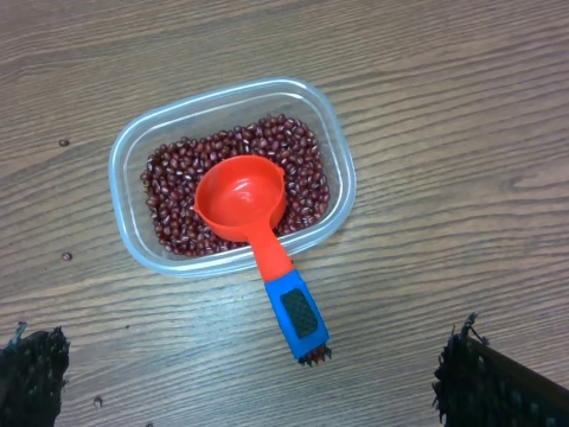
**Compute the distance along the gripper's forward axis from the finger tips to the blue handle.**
9.6 centimetres.

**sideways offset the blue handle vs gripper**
2.2 centimetres right.

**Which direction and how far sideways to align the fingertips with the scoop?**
1.4 centimetres left.

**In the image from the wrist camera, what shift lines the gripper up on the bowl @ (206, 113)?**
3.7 centimetres left; 2.2 centimetres up.

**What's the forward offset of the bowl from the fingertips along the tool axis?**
20.3 centimetres.

